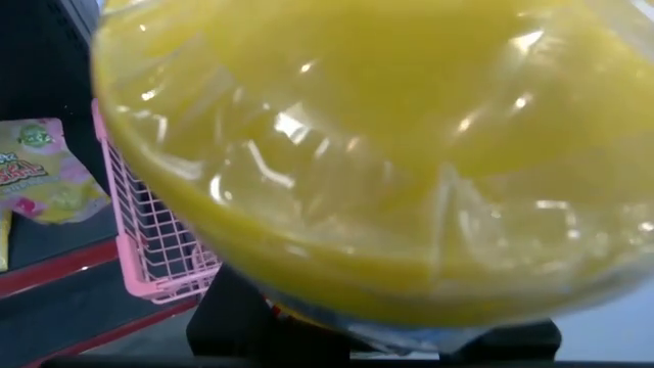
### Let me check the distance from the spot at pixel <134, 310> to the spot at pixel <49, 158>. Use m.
roughly 0.569 meters

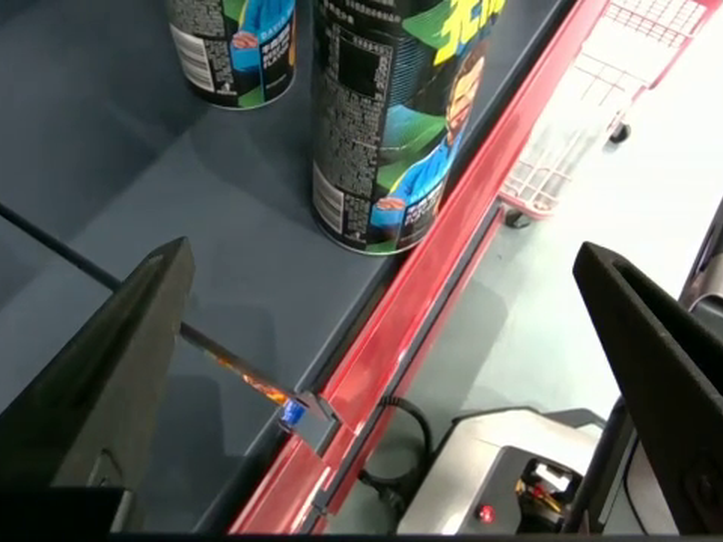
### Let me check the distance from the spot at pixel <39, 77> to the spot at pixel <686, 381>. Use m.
roughly 0.353 meters

